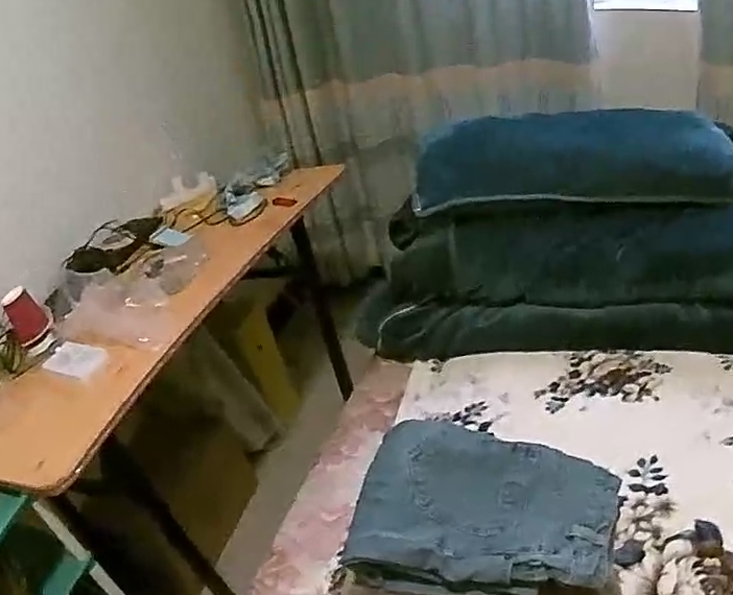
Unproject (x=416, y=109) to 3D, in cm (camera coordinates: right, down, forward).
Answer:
(14.0, -64.5, 214.4)

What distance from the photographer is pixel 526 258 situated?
3.787 feet

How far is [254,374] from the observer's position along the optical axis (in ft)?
6.27

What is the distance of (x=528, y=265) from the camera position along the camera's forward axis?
114.9 centimetres

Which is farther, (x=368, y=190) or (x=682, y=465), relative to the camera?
(x=368, y=190)

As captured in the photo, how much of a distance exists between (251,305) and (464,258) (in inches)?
34.70

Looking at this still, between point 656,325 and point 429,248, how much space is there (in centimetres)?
45.5

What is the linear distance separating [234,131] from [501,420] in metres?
1.70

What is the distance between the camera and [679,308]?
1028mm

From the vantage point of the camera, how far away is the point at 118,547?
5.004 ft

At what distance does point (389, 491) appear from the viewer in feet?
2.39

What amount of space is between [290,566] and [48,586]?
53.5 cm

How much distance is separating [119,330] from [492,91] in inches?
53.69

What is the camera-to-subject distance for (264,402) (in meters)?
1.93

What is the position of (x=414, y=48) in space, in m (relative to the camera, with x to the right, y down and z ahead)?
(0.114, -0.828, 2.032)

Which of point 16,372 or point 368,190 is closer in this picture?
point 16,372

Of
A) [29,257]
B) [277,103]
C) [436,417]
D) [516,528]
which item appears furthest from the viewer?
[277,103]

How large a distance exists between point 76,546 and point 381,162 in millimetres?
1666

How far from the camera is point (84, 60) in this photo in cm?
167.0

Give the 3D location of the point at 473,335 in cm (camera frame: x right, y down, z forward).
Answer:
(19.8, 7.0, 118.7)

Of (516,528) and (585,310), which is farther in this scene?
(585,310)

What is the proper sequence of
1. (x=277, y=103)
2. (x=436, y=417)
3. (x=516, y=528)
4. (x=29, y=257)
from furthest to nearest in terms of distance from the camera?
(x=277, y=103)
(x=29, y=257)
(x=436, y=417)
(x=516, y=528)

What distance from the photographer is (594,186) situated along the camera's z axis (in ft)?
3.81
